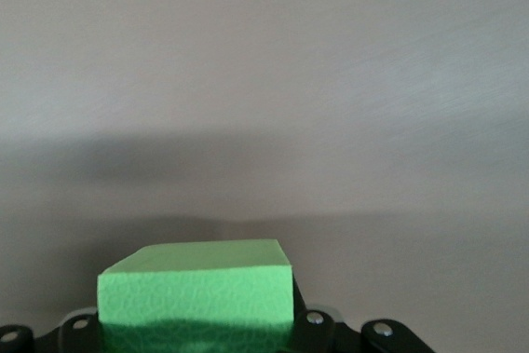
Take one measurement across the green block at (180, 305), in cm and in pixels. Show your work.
True span ≈ 6.0 cm
Edges: (98, 305), (292, 305)
Span in the image = 292 − 98 = 194 px
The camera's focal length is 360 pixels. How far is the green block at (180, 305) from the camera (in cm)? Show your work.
Distance from the camera = focal length × true span ÷ span in the image = 360 × 6.0 ÷ 194 = 11.1 cm
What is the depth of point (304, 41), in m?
0.210
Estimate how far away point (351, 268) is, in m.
0.215
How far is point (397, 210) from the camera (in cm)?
20.9
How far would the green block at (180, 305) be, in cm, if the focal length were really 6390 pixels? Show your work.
Distance from the camera = focal length × true span ÷ span in the image = 6390 × 6.0 ÷ 194 = 197.6 cm
